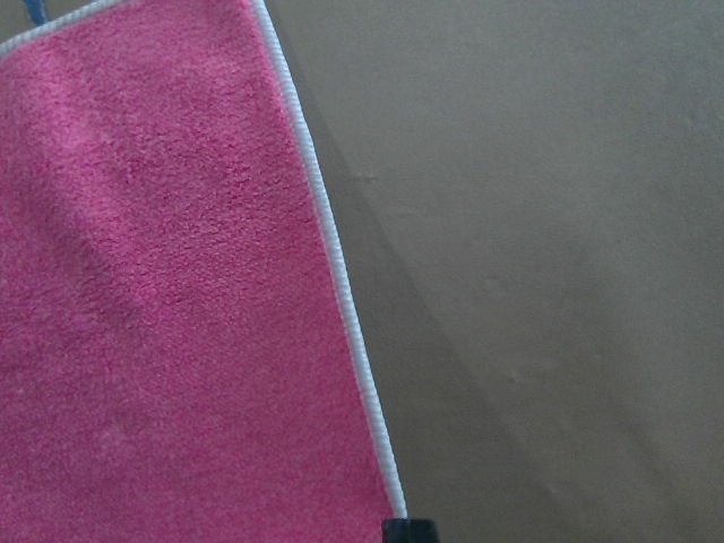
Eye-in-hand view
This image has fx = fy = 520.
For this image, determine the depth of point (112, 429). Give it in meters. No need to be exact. 0.20 meters
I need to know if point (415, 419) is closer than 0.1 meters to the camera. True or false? False
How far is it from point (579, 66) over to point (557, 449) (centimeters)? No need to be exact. 14 centimeters
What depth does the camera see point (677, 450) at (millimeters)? 179 millimeters
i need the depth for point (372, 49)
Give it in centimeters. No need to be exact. 21 centimeters
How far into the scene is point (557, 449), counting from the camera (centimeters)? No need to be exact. 18 centimeters
